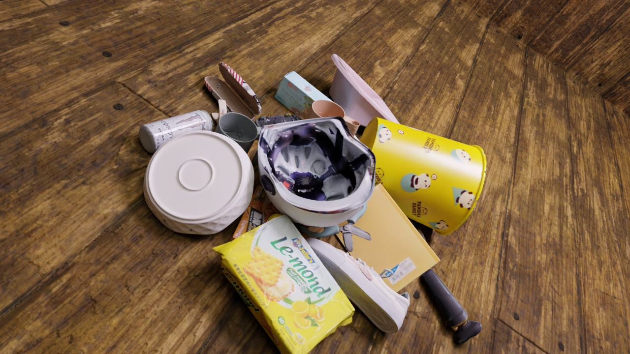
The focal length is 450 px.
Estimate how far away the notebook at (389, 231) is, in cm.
94.5
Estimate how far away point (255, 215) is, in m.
0.887
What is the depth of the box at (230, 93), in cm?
108.5
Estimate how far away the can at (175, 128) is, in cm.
93.5
